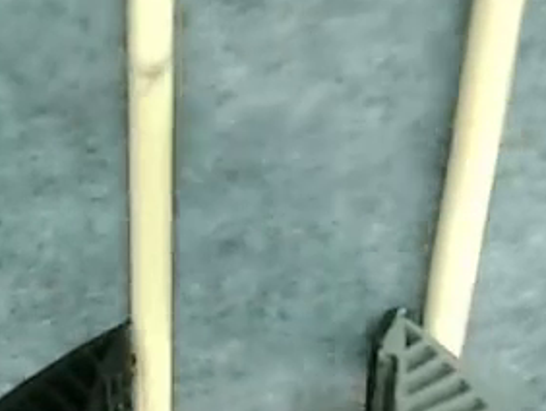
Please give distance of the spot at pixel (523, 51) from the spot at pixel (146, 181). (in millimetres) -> about 49 millimeters
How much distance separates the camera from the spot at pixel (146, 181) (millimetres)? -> about 113 millimeters
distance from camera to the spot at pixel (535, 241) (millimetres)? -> about 121 millimeters
